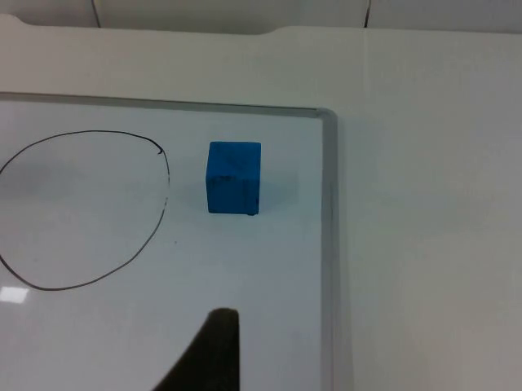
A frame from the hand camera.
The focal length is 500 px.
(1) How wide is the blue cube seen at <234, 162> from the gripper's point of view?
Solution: 1.9 inches.
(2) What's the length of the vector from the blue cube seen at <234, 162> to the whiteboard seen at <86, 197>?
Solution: 6.3 inches.
